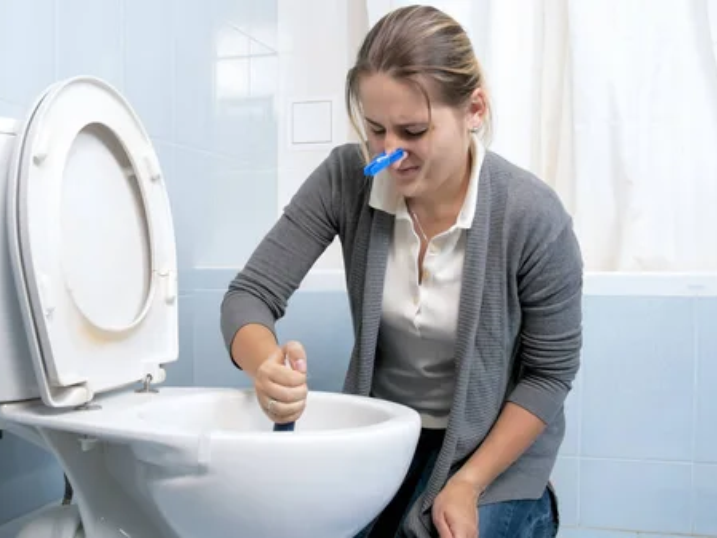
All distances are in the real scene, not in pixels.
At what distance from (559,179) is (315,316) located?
594 millimetres

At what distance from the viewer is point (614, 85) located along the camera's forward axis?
1.64m

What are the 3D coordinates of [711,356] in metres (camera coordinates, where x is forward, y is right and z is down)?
(1.46, 0.59, 0.15)

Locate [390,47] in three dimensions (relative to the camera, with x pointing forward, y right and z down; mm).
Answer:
(1029, 38, -263)

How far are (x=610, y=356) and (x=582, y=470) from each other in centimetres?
20

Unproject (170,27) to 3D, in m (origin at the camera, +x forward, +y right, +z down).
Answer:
(1.59, -0.35, -0.44)

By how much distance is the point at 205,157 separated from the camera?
5.65 ft

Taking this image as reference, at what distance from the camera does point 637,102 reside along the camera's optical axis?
5.34ft

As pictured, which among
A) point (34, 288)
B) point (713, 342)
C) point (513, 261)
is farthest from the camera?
point (713, 342)

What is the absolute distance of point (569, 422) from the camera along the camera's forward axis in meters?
1.52

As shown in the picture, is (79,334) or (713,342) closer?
(79,334)

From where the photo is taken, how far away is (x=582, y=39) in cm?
166

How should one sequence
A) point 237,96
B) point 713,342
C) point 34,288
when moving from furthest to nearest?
point 237,96 > point 713,342 > point 34,288

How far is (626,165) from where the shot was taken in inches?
64.1

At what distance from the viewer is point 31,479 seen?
4.03 feet

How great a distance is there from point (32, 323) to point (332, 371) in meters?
0.77

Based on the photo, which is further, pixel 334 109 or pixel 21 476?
pixel 334 109

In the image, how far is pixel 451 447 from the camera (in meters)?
1.10

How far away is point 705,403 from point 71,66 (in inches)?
45.1

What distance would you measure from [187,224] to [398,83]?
75 cm

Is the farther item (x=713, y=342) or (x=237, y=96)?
(x=237, y=96)

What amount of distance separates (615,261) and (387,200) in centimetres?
67

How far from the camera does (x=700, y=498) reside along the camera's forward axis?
1470mm
